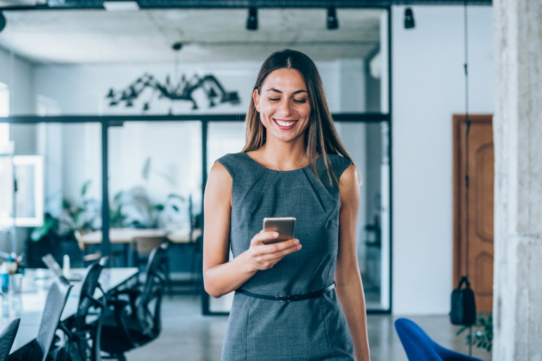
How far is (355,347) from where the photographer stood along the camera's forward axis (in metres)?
1.16

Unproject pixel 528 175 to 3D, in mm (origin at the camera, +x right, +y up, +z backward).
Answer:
(1254, 26, -1918)

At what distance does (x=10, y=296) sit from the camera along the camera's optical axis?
8.71 feet

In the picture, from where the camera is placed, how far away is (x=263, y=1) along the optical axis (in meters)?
4.25

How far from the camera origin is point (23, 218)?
17.0 feet

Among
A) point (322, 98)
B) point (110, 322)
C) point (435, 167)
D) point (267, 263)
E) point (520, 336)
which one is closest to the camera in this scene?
point (267, 263)

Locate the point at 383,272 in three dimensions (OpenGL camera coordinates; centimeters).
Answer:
(134, -110, -468)

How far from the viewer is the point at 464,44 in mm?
4500

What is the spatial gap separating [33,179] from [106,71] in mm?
1874

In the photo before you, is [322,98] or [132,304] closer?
[322,98]

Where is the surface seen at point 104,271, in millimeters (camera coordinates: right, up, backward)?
(-1410, -771, -3334)

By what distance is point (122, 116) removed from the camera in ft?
15.2

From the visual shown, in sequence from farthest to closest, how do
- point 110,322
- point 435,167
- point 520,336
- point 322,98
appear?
point 435,167
point 110,322
point 520,336
point 322,98

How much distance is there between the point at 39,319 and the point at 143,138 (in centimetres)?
332

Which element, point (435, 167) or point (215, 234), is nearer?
point (215, 234)

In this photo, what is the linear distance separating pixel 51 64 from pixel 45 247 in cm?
237

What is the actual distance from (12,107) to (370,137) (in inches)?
169

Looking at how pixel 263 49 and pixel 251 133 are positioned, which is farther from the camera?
pixel 263 49

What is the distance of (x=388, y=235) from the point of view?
4.56 metres

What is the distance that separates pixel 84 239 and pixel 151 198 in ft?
3.26

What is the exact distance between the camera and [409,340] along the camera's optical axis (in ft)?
5.34

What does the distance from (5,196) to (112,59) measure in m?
2.21

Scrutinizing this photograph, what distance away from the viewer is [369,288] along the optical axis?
15.9 feet
